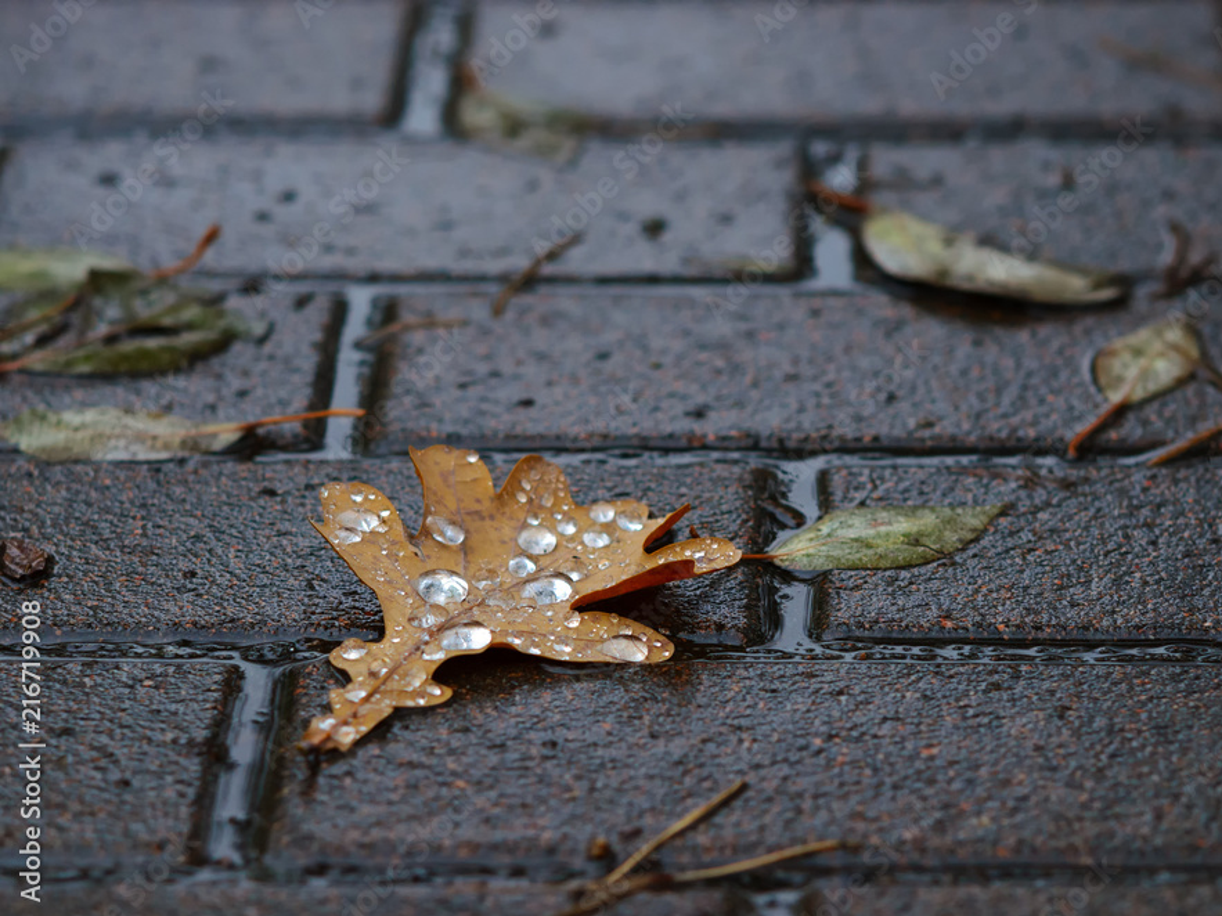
Is the distance from the camera to the rough textured stone at x=810, y=765 greater than the distance to the surface at x=285, y=338? Answer: no
Does the brown leaf fragment at x=490, y=579 lie farther from the camera than the small green-brown leaf at x=974, y=263? Answer: no
how far away is the surface at x=552, y=639 from the camera in this shot
Round it. Answer: It's roughly 38 cm from the lens.
So how far away from us is the surface at x=422, y=237 in this picture? Round it. Answer: 51 cm.
Compute the depth of the surface at x=485, y=597 in camera coordinates. Round it. Answer: That's 38 cm.
Say how far the rough textured stone at x=810, y=765 is from the small green-brown leaf at x=974, y=263. Round it. Answer: That's roughly 17 cm.
